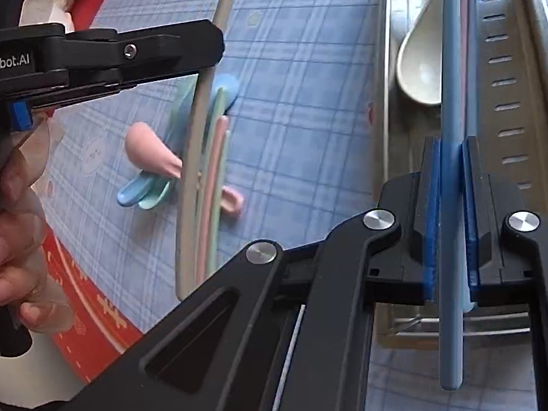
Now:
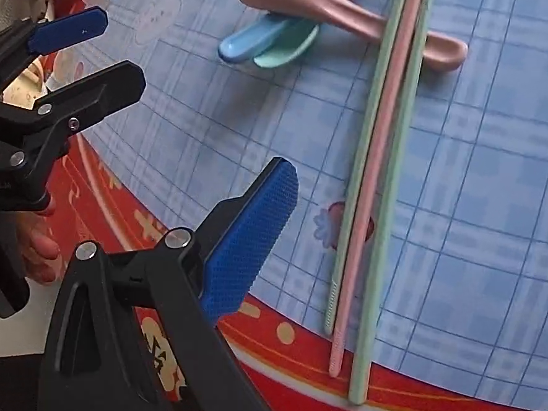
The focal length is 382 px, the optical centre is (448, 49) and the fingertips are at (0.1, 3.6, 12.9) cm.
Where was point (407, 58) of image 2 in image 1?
[211, 207]
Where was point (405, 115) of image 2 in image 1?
[213, 245]
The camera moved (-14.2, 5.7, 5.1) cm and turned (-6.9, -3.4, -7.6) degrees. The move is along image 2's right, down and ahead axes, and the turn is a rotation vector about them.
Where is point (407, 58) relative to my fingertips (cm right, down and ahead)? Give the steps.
In image 1: (211, 207)
Lens distortion: too large to triangulate
Estimated depth ≈ 17.8 cm
Right of the camera = (x - centre x) * depth / focal length = (407 - 448) * 17.8 / 382 = -1.9 cm
Down from the camera = (y - centre y) * depth / focal length = (58 - 49) * 17.8 / 382 = 0.4 cm
Offset = (right, down, depth) - fingertips = (-1.9, 0.4, 17.8) - (0.1, 3.6, 12.9) = (-2.0, -3.2, 4.9) cm
Is that point where the fingertips would close? no
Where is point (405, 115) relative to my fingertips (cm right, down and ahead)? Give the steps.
In image 1: (213, 245)
Lens distortion: too large to triangulate
Estimated depth ≈ 16.9 cm
Right of the camera = (x - centre x) * depth / focal length = (405 - 448) * 16.9 / 382 = -1.9 cm
Down from the camera = (y - centre y) * depth / focal length = (115 - 49) * 16.9 / 382 = 2.9 cm
Offset = (right, down, depth) - fingertips = (-1.9, 2.9, 16.9) - (0.1, 3.6, 12.9) = (-2.0, -0.7, 4.0) cm
Is that point where the fingertips would close? no
